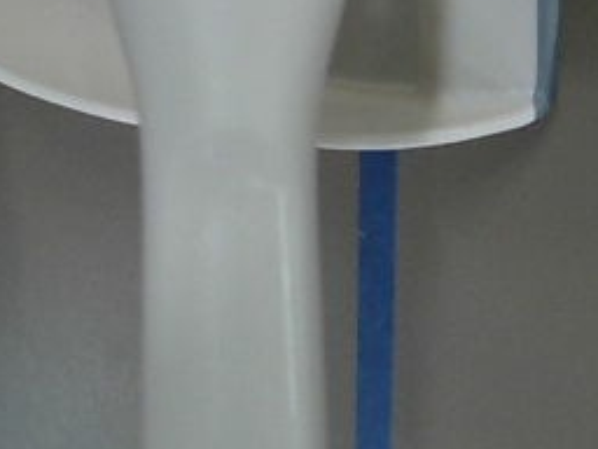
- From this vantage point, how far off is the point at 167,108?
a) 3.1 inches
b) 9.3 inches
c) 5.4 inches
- c) 5.4 inches
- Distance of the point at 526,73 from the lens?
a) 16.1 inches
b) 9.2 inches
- b) 9.2 inches
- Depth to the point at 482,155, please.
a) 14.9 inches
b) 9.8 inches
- b) 9.8 inches
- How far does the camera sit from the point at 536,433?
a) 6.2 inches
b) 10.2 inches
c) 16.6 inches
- b) 10.2 inches
